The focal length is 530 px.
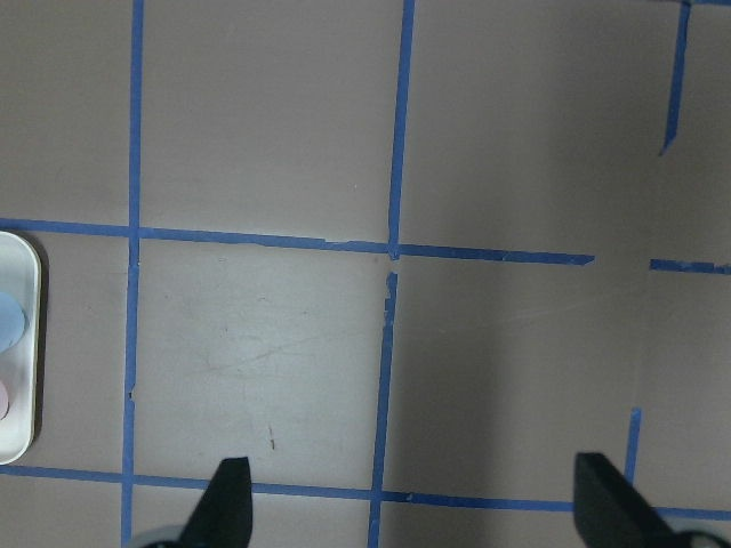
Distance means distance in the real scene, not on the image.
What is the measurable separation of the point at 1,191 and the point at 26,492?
0.953 feet

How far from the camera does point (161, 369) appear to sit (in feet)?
1.642

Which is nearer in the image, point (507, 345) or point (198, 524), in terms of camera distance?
point (198, 524)

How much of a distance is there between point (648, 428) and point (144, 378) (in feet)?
1.576

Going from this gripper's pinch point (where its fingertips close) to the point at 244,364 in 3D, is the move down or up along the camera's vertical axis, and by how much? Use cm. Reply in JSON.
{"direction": "down", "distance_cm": 2.6}

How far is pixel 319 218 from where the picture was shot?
48.6 centimetres

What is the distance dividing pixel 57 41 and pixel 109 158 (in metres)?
0.111

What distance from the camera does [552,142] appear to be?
478 millimetres

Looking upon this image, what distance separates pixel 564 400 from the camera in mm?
501

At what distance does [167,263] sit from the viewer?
0.491 meters

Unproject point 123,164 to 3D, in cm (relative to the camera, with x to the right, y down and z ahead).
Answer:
(-22.3, -10.1, 48.2)

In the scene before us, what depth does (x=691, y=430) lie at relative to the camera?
1.651 ft

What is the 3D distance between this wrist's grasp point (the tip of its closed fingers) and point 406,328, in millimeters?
336

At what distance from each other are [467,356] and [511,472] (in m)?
0.121

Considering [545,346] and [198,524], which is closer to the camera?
[198,524]

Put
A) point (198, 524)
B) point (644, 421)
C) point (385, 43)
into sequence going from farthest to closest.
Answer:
point (644, 421) > point (385, 43) > point (198, 524)

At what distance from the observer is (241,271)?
1.612 feet

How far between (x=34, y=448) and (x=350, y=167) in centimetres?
40.5

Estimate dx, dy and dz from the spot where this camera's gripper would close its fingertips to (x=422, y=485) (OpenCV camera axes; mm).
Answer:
(39, 144, 349)

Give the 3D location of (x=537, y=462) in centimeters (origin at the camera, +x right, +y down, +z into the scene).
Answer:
(16.1, 17.9, 50.7)

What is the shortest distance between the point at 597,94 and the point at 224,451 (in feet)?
1.570

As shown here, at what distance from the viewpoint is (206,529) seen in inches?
4.37

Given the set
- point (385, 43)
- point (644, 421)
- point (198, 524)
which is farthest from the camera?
point (644, 421)

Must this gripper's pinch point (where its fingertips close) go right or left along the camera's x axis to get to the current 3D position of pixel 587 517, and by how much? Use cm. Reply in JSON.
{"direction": "right", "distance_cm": 4.4}

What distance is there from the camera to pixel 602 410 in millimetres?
502

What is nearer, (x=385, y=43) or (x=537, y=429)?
(x=385, y=43)

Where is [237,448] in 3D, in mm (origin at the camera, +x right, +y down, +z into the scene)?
(-126, 165, 507)
